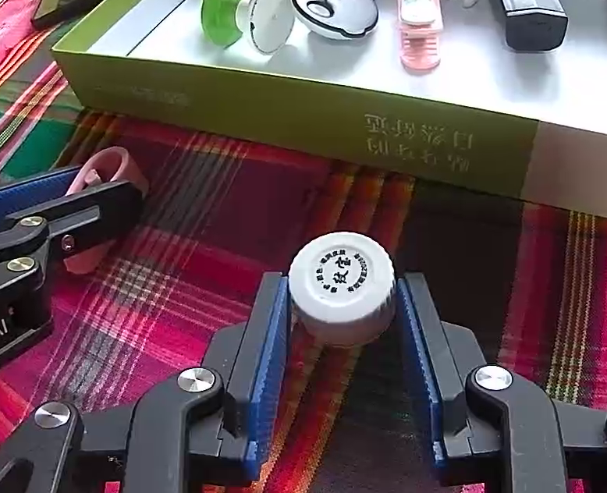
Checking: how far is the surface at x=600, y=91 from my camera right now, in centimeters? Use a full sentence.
The surface at x=600, y=91 appears at a camera distance of 15.7 cm.
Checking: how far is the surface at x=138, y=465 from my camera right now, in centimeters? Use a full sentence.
The surface at x=138, y=465 appears at a camera distance of 6.4 cm.
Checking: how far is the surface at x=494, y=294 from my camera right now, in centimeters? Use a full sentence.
The surface at x=494, y=294 appears at a camera distance of 13.0 cm.
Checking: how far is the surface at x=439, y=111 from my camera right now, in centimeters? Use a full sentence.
The surface at x=439, y=111 appears at a camera distance of 12.6 cm.
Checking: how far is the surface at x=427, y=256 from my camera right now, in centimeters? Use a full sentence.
The surface at x=427, y=256 appears at a camera distance of 14.1 cm.
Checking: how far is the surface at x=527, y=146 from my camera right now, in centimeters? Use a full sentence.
The surface at x=527, y=146 appears at a camera distance of 12.2 cm.
